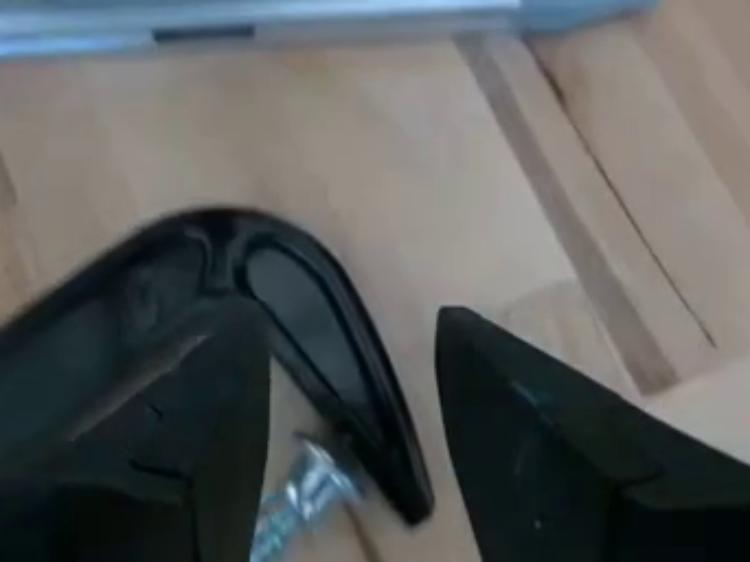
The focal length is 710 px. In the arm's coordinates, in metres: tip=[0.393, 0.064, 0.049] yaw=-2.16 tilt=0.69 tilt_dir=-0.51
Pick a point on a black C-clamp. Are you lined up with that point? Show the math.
Black C-clamp: pixel (286, 304)
Where the gripper would land, going straight down: (351, 356)
Gap right in the picture ≈ -0.014 m
Gap up in the picture ≈ 0.011 m
Picture right, in the arm's axes = (cos(yaw), sin(yaw)) = (cos(-2.16), sin(-2.16)) = (-0.556, -0.831)
Picture up, in the arm's axes = (-sin(yaw), cos(yaw)) = (0.831, -0.556)
Move = gap right × picture right + gap up × picture up = -0.014 × (-0.556, -0.831) + 0.011 × (0.831, -0.556) = (0.017, 0.006) m
Target = tip + move = (0.393, 0.064) + (0.017, 0.006) = (0.410, 0.070) m
Length of the move = √(0.017² + 0.006²) = 0.018 m
Lined up (within 0.02 m)? 0.018 < 0.02, so yes
